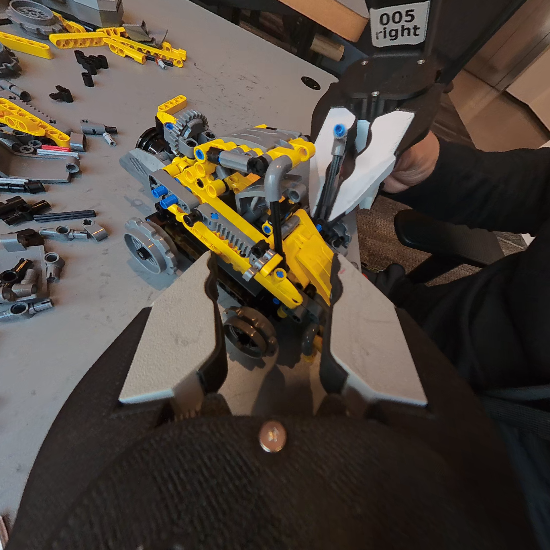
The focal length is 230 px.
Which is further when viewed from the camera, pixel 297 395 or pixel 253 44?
pixel 253 44

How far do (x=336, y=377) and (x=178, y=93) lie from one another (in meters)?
0.320

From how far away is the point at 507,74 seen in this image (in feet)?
13.465

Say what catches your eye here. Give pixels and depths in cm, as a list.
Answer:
- grey table (238,74): 31.5 cm
- gear (190,125): 13.4 cm

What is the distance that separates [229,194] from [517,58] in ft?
22.006

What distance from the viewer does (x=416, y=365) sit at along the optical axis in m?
0.069

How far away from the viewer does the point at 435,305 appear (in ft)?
0.892

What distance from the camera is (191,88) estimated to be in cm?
26.6

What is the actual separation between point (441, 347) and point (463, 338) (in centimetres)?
2.3

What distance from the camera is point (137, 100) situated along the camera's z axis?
0.745 feet

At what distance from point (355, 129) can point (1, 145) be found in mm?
245

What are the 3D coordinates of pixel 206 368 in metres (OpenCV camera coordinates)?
(-0.020, 0.028, 0.068)

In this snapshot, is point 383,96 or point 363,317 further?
point 383,96

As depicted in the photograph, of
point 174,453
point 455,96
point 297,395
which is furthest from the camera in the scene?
point 455,96

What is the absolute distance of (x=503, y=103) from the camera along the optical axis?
13.273 feet

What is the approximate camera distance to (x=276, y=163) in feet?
0.331

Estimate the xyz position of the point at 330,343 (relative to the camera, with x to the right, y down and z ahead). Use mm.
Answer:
(18, 22, 75)

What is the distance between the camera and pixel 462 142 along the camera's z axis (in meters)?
2.635
